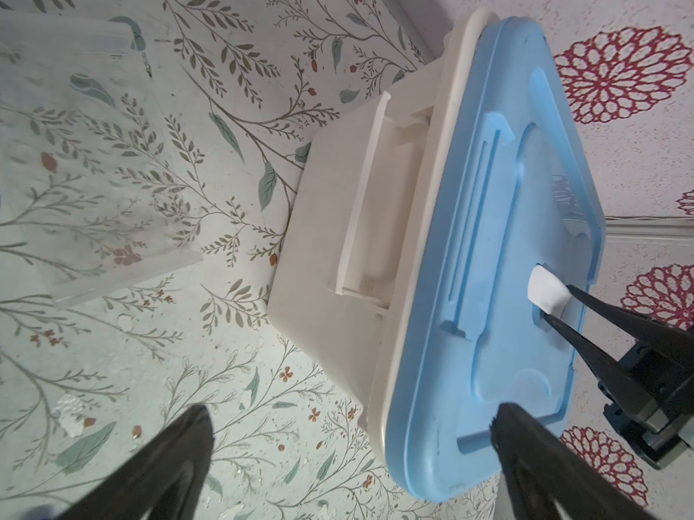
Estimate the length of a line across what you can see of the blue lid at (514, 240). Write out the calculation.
Real size ≈ 23.3 cm
Opposite edges: (461, 492), (553, 62)
Size in the image = sqrt((553 - 461)^2 + (492 - 62)^2) = 440 px
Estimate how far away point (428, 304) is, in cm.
13.0
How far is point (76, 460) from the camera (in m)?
0.19
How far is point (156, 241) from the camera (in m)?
0.21
